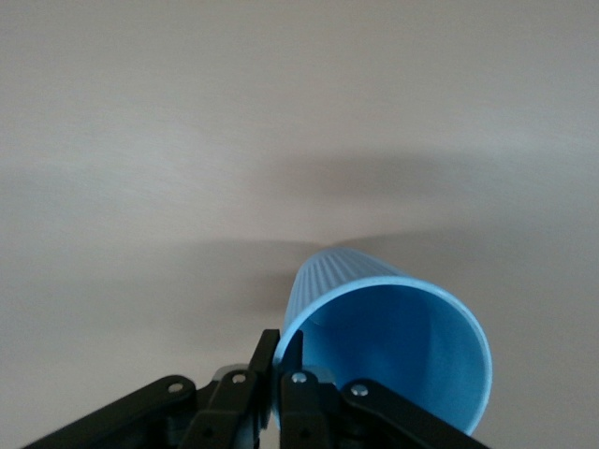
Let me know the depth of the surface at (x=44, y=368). 26.2 cm
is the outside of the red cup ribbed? The ribbed cup is blue, not red.
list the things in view blue cup, black gripper, plain grey surface
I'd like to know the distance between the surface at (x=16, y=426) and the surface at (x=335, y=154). 30.7 cm
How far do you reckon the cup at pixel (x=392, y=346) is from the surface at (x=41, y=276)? 24.2 cm
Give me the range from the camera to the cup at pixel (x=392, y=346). 21.1 cm
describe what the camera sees A black gripper is at the rim of a tilted light blue ribbed cup, over a plain greyish surface with soft shadows.
